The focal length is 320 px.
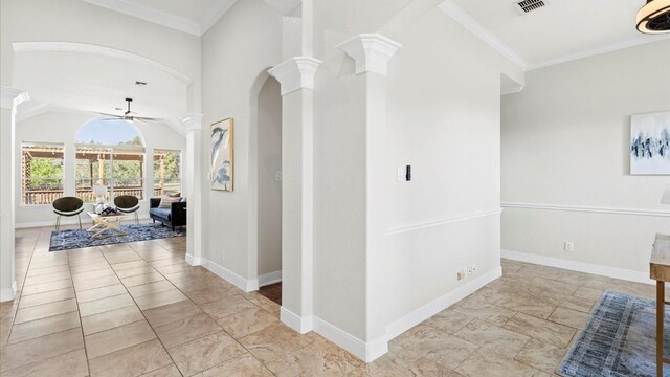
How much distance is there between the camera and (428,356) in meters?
2.33

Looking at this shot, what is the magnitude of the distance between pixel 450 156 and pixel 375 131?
130 cm

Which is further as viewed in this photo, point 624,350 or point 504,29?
point 504,29

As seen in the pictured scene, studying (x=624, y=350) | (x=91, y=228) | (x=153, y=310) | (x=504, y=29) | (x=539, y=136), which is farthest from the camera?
(x=91, y=228)

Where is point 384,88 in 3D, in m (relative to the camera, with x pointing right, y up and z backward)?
(0.37, 0.74, -2.35)

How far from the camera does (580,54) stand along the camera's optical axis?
14.3 feet

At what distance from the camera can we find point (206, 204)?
451 cm

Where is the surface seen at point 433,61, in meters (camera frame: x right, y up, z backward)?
(0.94, 1.20, -2.99)

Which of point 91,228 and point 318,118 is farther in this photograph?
point 91,228

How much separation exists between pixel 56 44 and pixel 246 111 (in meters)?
2.26

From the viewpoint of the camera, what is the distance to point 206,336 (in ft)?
8.58

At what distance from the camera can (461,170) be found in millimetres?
3402

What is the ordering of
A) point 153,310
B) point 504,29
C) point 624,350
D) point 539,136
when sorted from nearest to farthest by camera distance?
point 624,350 < point 153,310 < point 504,29 < point 539,136

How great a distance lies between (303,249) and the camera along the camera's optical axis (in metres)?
2.67

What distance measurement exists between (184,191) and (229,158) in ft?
26.7

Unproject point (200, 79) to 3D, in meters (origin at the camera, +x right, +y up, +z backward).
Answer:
(-1.97, 1.60, -4.64)

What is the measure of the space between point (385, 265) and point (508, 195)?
3630 mm

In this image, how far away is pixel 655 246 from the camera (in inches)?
96.6

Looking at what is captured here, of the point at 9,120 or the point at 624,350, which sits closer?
the point at 624,350

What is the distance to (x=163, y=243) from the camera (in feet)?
20.5

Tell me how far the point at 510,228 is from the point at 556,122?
5.71 ft

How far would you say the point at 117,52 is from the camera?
4000 millimetres

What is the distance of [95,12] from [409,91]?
3875mm
